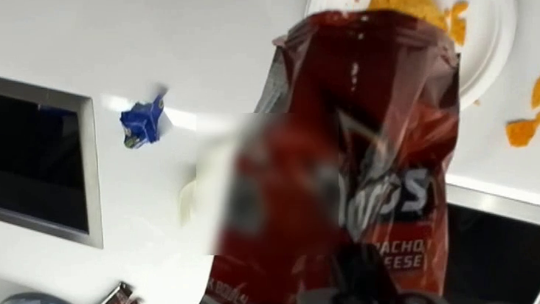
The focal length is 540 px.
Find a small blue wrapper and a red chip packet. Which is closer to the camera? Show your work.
Small blue wrapper: at (138, 119), depth ≈ 51.6 cm
Red chip packet: at (341, 163), depth ≈ 15.7 cm
Depths: 15.7 < 51.6
Closer: red chip packet
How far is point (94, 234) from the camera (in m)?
0.628
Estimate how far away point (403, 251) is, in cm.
17.3
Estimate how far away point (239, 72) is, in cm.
46.7
